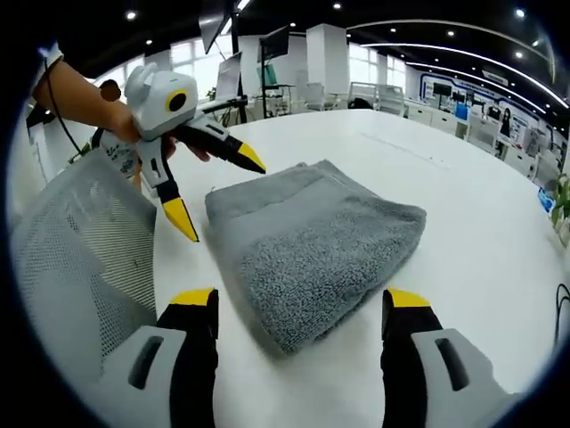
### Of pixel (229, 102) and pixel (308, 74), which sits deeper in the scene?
pixel (308, 74)

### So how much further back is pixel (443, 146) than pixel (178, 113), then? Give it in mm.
~345 millimetres

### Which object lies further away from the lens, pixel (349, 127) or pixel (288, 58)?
pixel (288, 58)

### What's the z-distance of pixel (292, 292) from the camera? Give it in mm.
~117 millimetres

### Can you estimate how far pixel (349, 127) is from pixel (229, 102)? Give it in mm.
~555 millimetres

